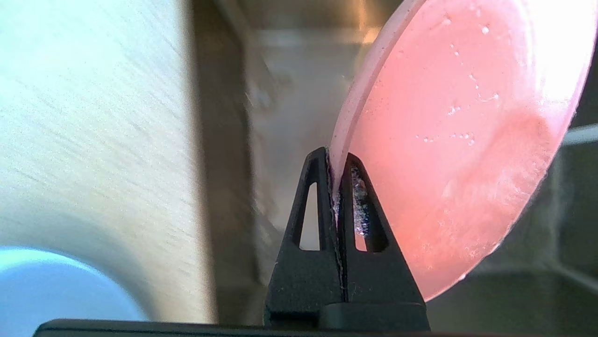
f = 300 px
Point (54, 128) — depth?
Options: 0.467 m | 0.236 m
0.236 m
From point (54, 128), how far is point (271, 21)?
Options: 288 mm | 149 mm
288 mm
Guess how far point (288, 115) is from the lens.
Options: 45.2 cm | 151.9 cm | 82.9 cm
45.2 cm
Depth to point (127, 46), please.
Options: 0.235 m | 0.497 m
0.235 m
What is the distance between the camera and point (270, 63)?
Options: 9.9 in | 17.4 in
17.4 in
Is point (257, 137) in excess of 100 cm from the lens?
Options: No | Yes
No
